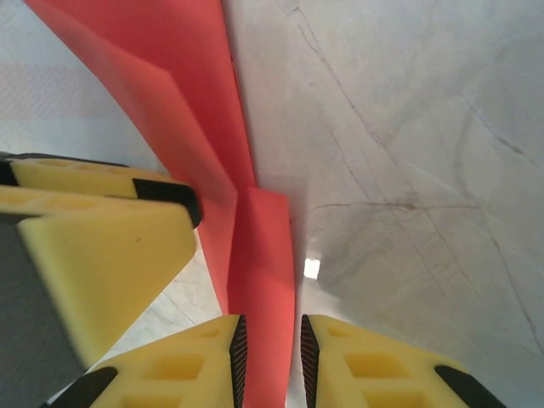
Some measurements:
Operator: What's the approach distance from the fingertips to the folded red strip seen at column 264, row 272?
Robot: Estimated 23 mm.
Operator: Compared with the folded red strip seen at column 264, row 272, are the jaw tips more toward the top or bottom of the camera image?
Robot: The jaw tips are closer to the bottom edge than the folded red strip seen at column 264, row 272.
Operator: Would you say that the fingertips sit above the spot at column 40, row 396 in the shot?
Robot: Yes.
